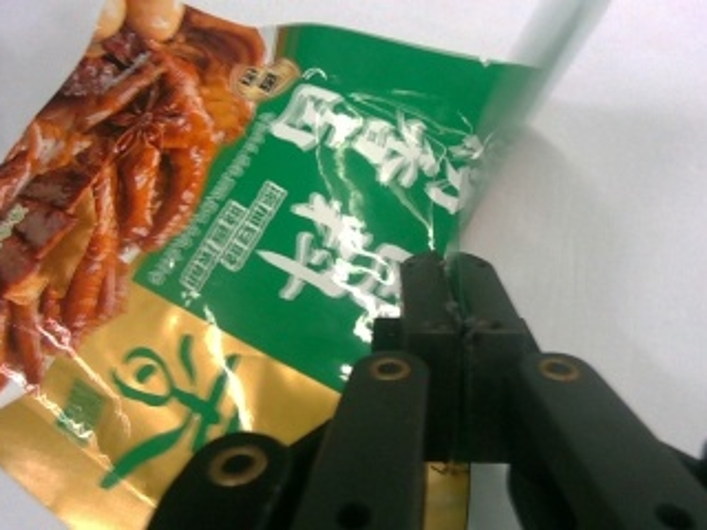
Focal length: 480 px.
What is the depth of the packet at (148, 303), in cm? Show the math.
Actual size ≈ 15.8 cm
Edges: (13, 475), (360, 35)
Apparent size = √((360 − 13)² + (475 − 35)²) = 560 px
Distance from the camera = focal length × actual size / apparent size = 480 × 15.8 / 560 = 13.5 cm
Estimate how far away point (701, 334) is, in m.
0.11
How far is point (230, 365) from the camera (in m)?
0.12
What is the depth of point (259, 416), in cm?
11.3
